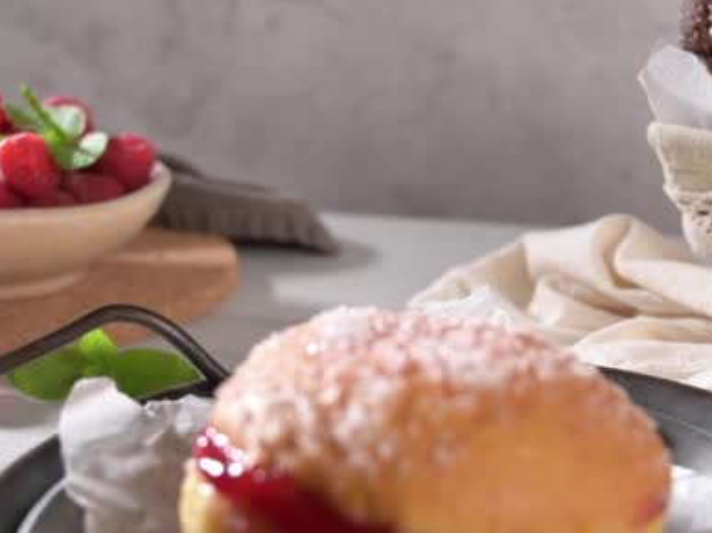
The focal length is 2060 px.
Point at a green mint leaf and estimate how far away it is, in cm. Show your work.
Position in the image: (151, 372)
Edge pixels: (111, 374), (197, 372)
Apparent span = √((197 − 111)² + (374 − 372)²) = 86 px
Physical span ≈ 2.6 cm
Distance = focal length × physical span / apparent span = 2060 × 2.6 / 86 = 62.3 cm
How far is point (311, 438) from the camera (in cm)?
47.7
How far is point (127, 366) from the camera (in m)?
0.619
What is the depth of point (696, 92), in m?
0.683
